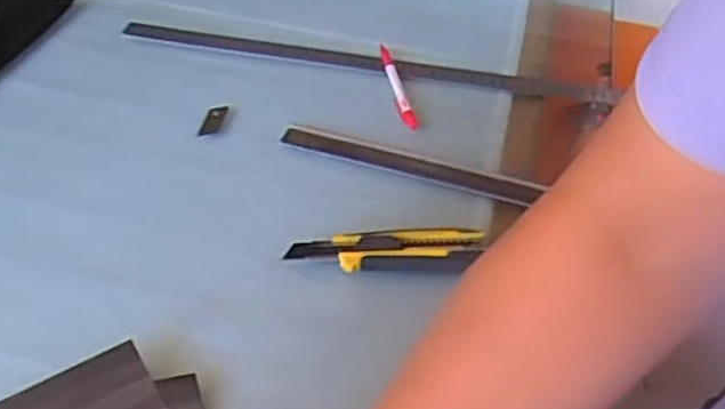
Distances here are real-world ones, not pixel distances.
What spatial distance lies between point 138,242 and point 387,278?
0.20 m

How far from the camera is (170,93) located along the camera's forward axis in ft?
2.50

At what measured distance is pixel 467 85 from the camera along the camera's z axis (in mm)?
793

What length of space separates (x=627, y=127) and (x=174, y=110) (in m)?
0.51

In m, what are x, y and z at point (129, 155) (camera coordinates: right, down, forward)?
(-0.201, -0.042, 0.687)

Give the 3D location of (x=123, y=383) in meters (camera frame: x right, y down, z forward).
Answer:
(-0.149, 0.112, 0.493)

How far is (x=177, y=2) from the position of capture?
40.41 inches

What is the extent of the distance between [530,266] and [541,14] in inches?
30.23

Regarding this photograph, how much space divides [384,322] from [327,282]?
5.4 cm

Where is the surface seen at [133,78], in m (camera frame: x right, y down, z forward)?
(-0.225, -0.123, 0.779)

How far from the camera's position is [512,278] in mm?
336

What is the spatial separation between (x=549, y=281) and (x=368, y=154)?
0.39m

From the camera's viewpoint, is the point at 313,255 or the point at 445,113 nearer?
the point at 313,255

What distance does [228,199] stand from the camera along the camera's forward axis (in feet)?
2.12

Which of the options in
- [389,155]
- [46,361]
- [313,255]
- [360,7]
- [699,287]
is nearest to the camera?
[699,287]

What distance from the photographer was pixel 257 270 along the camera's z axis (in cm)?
58.6

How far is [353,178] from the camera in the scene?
68.1cm

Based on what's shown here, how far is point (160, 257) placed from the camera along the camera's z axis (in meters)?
0.60

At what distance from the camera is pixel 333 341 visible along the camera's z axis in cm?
54.9

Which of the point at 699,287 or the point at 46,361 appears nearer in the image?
the point at 699,287

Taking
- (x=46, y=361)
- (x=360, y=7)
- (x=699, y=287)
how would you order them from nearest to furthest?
(x=699, y=287) → (x=46, y=361) → (x=360, y=7)

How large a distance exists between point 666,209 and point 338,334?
0.28m
